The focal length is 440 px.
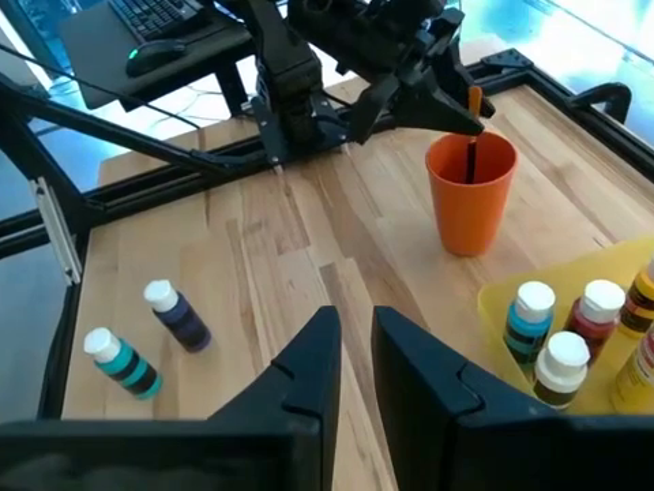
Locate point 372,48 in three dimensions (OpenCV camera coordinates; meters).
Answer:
(0.040, -0.171, 0.383)

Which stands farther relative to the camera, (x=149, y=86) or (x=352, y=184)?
(x=149, y=86)

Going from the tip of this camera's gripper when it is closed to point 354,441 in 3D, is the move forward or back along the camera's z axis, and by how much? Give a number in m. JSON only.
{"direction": "forward", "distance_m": 0.287}

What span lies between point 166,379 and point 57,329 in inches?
7.49

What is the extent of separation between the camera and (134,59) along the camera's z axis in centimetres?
85.9

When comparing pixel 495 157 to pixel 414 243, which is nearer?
pixel 495 157

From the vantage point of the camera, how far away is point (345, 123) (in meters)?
0.71

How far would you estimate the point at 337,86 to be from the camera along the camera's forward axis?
807mm

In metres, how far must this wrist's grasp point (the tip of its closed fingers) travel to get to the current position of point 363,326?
0.37

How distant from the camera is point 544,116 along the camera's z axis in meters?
0.65

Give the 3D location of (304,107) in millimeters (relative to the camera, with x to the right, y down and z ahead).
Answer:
(-33, -202, 645)

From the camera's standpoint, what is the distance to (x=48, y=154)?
0.59 metres

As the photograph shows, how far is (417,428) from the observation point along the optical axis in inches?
2.82

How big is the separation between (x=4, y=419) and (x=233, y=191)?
139.8 centimetres

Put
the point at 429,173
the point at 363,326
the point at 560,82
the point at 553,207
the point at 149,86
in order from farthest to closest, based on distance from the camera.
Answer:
the point at 149,86 → the point at 560,82 → the point at 553,207 → the point at 363,326 → the point at 429,173

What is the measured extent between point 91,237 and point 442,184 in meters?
0.53

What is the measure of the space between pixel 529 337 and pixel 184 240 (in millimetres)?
453

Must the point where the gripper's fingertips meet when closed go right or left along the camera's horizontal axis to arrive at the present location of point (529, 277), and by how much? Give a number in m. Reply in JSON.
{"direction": "right", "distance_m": 0.173}

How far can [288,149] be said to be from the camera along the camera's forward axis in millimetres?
679

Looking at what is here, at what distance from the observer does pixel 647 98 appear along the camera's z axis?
1.96 meters

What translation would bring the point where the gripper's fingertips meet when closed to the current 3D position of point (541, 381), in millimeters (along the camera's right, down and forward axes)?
(154, 85, 227)

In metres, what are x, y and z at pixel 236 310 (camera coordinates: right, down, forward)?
(-0.107, 0.076, 0.519)

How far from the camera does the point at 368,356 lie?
0.45 metres

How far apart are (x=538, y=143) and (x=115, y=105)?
79.9 centimetres

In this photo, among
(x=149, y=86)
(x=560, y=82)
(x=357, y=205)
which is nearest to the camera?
(x=357, y=205)

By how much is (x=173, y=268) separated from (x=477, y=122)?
0.41m

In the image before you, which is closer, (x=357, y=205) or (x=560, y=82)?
(x=357, y=205)
